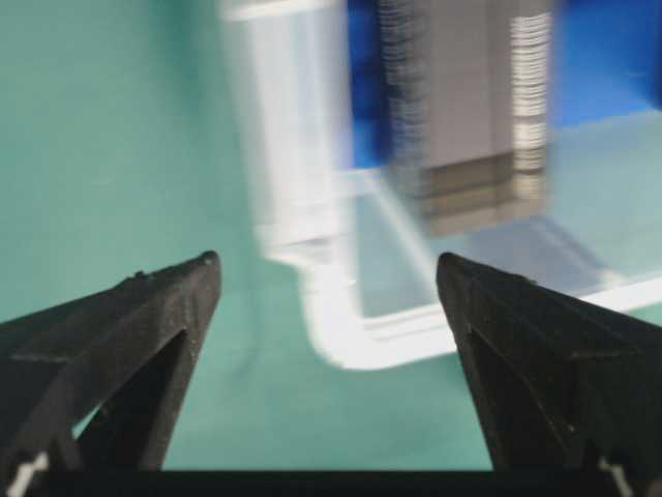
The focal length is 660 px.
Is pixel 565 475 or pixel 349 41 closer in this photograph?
pixel 565 475

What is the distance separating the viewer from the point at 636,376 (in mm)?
89

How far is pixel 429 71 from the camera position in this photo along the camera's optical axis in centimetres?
24.5

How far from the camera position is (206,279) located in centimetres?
15.7

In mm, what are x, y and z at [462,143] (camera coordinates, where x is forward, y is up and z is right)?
(261, 40, 56)

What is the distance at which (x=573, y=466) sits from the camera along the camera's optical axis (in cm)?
9.2

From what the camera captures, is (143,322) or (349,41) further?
(349,41)

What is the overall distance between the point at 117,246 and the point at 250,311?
0.090 meters

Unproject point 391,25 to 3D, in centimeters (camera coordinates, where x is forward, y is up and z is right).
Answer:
(26.2, 8.7, 2.8)

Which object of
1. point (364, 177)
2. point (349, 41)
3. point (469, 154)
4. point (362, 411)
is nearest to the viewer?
point (469, 154)

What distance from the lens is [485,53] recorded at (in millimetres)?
246

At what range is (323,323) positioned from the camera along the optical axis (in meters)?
0.231

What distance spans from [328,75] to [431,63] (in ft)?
0.222

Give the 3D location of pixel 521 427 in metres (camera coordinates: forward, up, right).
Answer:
(0.126, -0.035, 0.038)

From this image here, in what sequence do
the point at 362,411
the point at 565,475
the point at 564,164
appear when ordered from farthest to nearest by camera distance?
the point at 362,411 > the point at 564,164 > the point at 565,475

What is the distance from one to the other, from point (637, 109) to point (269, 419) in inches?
11.98

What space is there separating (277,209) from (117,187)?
178 mm

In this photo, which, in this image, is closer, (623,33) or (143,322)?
(143,322)

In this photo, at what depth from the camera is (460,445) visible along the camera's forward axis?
0.503 m

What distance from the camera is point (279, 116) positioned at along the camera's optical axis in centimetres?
19.6

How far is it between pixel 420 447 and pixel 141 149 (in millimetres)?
303

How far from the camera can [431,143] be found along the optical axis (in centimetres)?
25.8

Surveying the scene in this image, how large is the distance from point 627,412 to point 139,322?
79 mm
